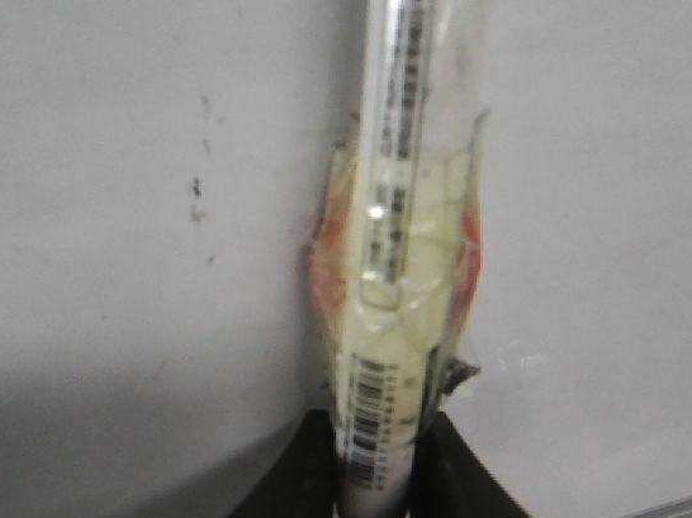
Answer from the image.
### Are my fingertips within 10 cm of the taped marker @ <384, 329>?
Yes.

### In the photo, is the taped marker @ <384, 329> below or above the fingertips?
Above.

